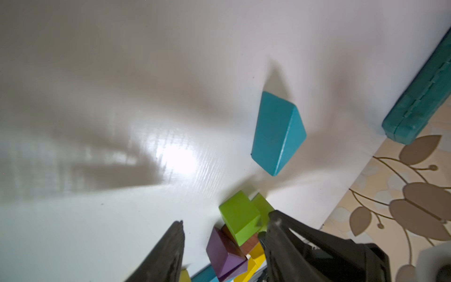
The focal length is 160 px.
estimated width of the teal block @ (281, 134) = 4.0 cm
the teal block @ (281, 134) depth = 11.3 cm
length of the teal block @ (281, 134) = 5.8 cm
